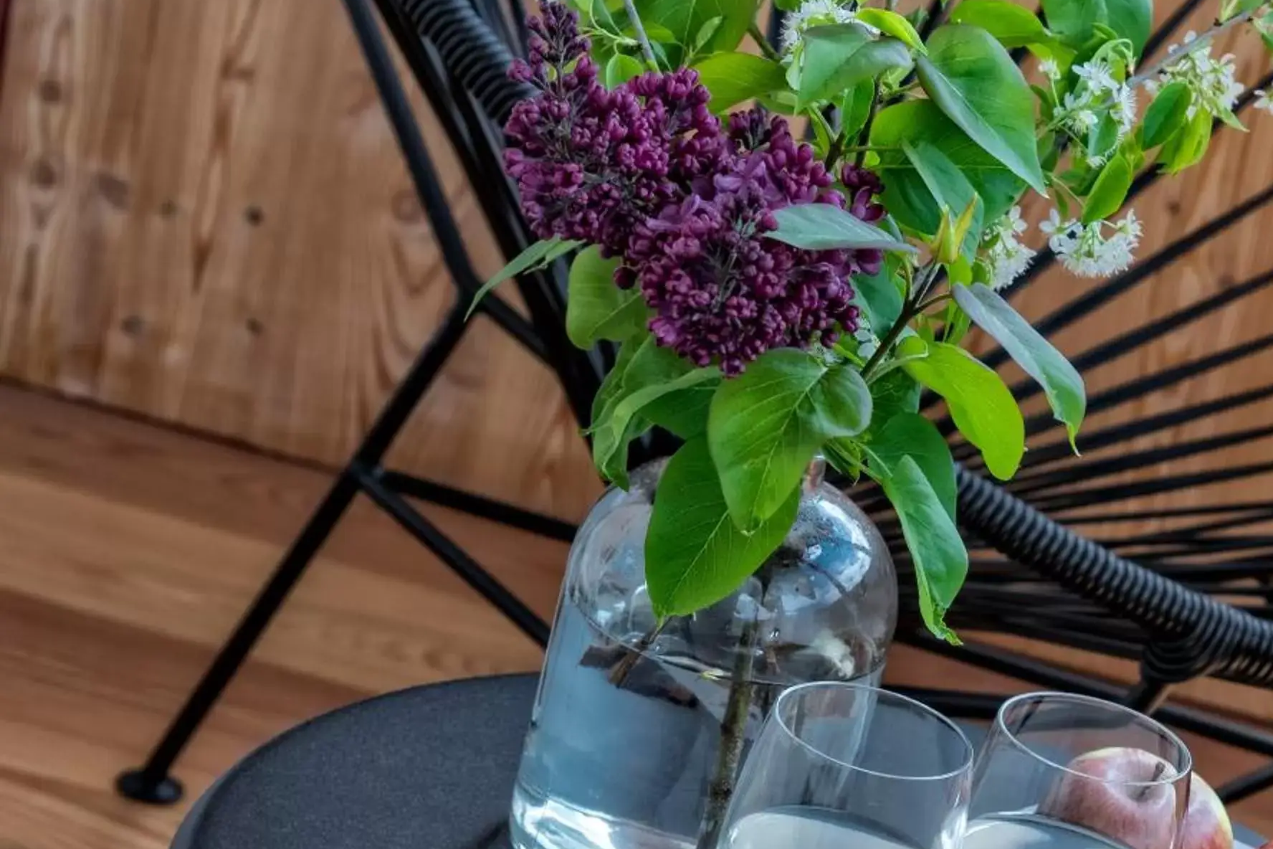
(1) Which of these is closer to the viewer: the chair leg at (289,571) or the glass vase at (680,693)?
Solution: the glass vase
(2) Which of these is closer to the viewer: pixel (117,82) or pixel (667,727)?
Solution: pixel (667,727)
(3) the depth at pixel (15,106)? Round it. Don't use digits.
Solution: two hundred twenty-nine centimetres
